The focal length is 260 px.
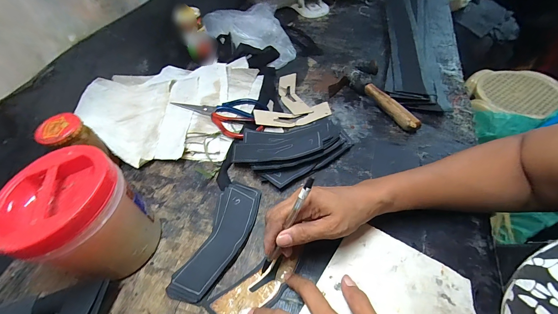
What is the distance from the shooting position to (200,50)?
24.00 inches

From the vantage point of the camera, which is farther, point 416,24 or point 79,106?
point 416,24

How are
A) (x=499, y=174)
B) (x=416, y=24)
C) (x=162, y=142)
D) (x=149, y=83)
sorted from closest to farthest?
(x=499, y=174), (x=162, y=142), (x=149, y=83), (x=416, y=24)

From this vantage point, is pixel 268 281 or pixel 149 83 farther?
pixel 149 83

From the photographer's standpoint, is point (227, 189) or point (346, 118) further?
point (346, 118)

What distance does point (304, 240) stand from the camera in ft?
0.861

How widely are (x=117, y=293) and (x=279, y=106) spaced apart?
387 millimetres

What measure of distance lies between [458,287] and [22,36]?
2.136ft

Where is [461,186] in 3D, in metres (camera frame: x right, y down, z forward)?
(0.209, 0.033, 0.293)

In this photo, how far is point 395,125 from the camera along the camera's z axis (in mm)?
444

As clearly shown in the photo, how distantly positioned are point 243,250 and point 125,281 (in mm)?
155

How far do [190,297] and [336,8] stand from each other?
812 millimetres

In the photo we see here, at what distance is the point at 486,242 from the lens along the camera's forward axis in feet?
1.017

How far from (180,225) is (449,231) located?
361 millimetres

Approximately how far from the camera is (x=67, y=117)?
1.258 ft

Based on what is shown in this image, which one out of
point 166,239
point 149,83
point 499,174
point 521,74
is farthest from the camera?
point 521,74

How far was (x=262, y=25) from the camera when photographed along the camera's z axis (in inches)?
25.92

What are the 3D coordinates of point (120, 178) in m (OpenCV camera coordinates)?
(-0.182, 0.025, 0.295)

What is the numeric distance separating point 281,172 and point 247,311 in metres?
0.188

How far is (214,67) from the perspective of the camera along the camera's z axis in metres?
0.563

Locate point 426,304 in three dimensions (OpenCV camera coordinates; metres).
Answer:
(0.150, 0.150, 0.261)

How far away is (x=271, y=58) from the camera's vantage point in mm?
594

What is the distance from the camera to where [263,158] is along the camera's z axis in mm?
399
